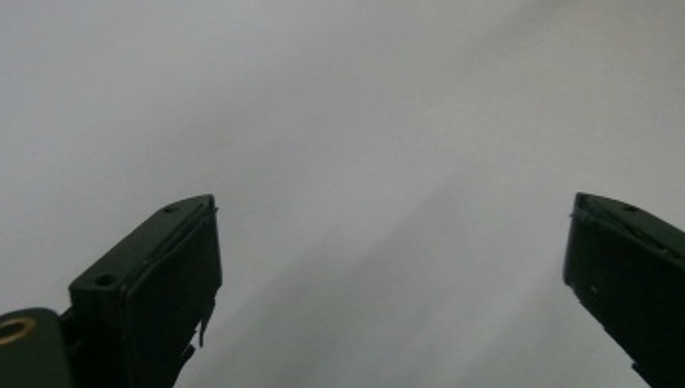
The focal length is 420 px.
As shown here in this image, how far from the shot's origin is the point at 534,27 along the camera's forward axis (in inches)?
7.24

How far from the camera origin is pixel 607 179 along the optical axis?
0.493ft

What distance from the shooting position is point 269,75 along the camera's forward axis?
17.2 cm

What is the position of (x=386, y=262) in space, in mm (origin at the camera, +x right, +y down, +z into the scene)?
(15, 22, 137)

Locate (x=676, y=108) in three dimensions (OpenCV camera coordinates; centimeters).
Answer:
(13.4, -3.4, 16.4)

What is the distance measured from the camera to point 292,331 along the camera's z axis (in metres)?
0.128

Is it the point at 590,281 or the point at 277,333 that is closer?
the point at 590,281

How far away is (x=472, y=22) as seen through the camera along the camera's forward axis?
18.6 cm

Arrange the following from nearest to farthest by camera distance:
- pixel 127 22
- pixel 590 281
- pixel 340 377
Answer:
pixel 590 281
pixel 340 377
pixel 127 22

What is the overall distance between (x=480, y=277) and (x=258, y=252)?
74mm

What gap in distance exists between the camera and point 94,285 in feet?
0.200

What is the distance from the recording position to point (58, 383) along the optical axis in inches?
2.01

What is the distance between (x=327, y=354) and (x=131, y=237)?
7.3 cm

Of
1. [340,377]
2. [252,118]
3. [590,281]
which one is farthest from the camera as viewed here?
[252,118]

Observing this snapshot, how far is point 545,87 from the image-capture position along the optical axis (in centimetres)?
16.9

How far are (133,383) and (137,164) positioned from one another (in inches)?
4.27

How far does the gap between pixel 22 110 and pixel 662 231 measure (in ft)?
0.689

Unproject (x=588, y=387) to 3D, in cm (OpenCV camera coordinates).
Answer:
(7.2, 5.6, 12.0)

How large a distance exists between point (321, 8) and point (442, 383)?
16.0 centimetres

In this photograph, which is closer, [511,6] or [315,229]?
[315,229]

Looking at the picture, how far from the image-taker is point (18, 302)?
13.3 centimetres

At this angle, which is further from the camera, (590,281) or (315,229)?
(315,229)

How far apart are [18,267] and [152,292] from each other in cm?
10.5
